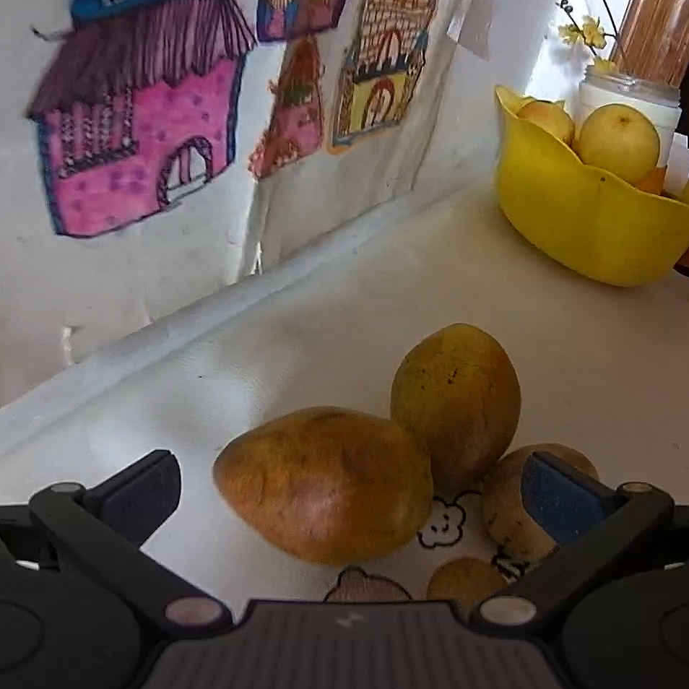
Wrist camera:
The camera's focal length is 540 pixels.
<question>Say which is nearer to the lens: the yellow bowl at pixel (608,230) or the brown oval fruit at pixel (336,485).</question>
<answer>brown oval fruit</answer>
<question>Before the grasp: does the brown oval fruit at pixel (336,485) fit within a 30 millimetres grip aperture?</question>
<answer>no</answer>
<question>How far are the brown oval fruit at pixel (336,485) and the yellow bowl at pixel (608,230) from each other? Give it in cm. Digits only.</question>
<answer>29.2</answer>
